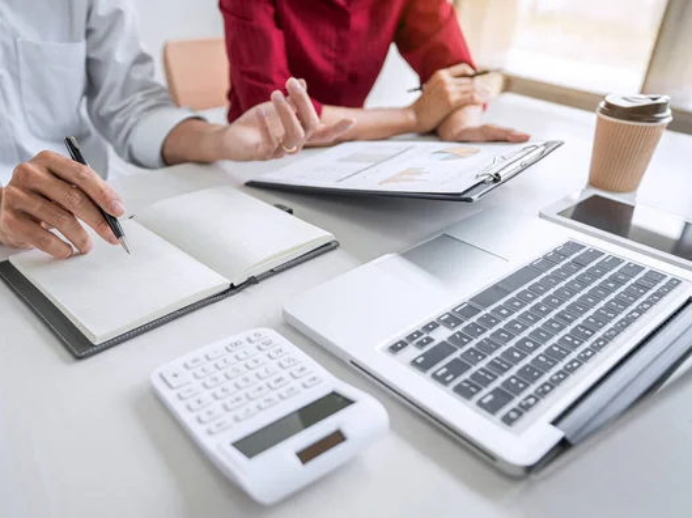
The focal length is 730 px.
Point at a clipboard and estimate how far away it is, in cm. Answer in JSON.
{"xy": [468, 195], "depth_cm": 70.0}
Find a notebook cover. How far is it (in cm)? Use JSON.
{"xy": [83, 340], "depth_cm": 60.4}
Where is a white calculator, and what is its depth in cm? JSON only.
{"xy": [267, 412], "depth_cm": 51.2}
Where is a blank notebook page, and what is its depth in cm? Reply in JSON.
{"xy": [121, 283], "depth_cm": 66.0}
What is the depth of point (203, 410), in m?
0.52
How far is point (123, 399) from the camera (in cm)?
55.6
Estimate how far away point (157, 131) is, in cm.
102.2
